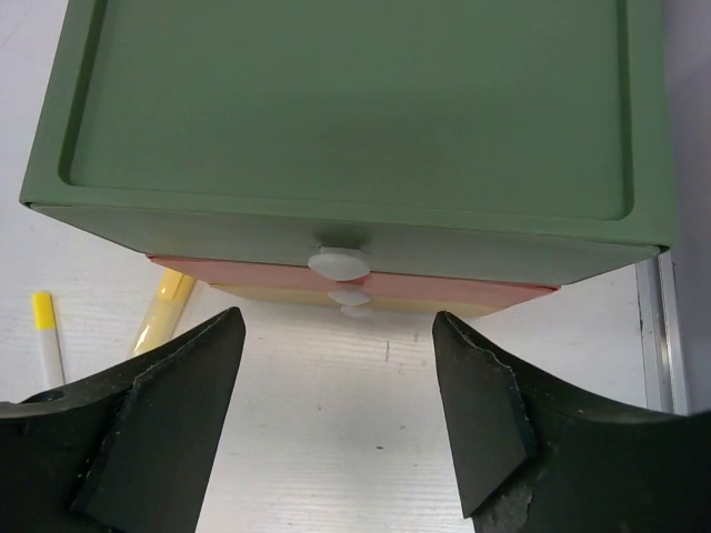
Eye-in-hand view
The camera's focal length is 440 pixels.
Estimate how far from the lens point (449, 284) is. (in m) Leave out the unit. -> 0.197
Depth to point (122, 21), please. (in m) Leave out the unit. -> 0.136
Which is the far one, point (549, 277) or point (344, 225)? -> point (549, 277)
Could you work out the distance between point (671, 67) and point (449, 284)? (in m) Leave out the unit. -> 0.362
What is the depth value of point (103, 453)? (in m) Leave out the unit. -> 0.068
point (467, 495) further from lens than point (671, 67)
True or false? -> False
